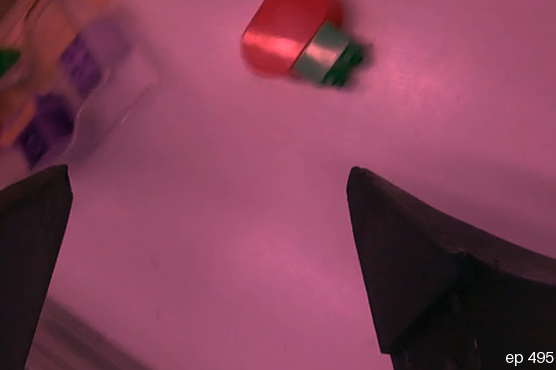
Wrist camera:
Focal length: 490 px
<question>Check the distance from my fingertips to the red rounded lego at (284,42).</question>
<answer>Roughly 14.7 cm.</answer>
